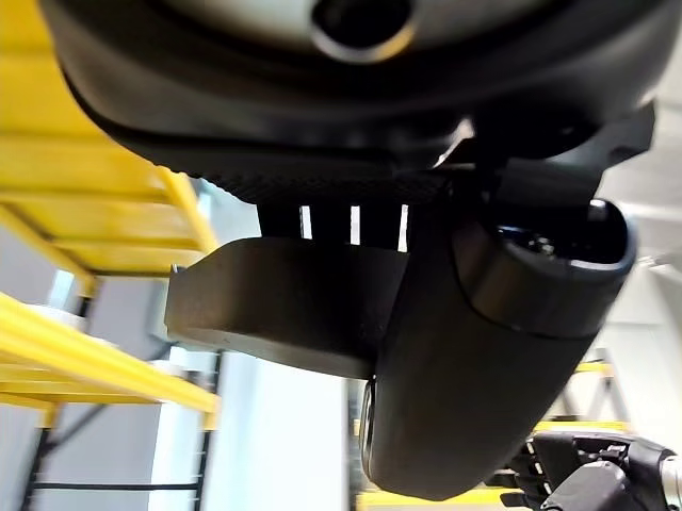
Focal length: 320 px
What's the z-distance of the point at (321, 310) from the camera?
Somewhere near 10.1 cm.
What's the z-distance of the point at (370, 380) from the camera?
Somewhere near 9.8 cm.
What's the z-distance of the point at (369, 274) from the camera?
Somewhere near 10.0 cm.
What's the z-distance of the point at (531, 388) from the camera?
Somewhere near 6.1 cm.
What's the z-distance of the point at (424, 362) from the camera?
Somewhere near 6.8 cm.
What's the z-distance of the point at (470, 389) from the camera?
Somewhere near 6.5 cm.
